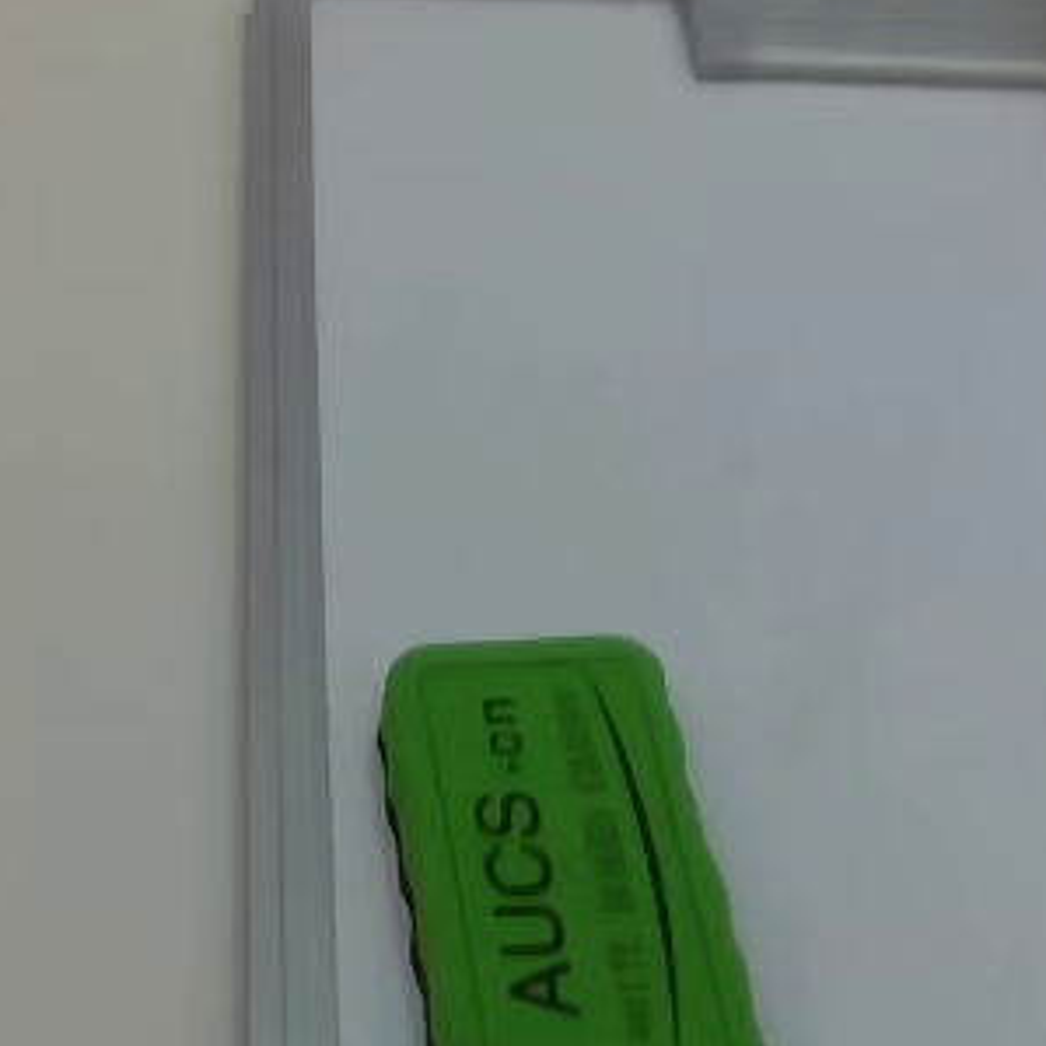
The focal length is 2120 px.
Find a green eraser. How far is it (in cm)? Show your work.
Location: (571, 900)
Opposite edges: (409, 930), (719, 874)
Size in pixels = sqrt((719 - 409)^2 + (930 - 874)^2) = 315 px
Real size ≈ 5.7 cm
Distance from the camera = focal length * real size / size in pixels = 2120 * 5.7 / 315 = 38.4 cm
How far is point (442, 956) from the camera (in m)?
0.38
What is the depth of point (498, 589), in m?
0.45
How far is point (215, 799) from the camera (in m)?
0.42
